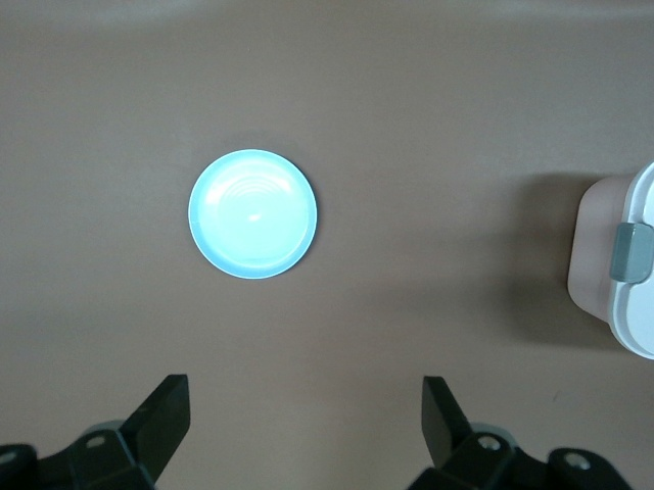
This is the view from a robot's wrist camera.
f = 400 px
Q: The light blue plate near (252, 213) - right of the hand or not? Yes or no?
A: no
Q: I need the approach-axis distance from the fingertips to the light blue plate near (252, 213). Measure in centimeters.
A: 42.1 centimeters
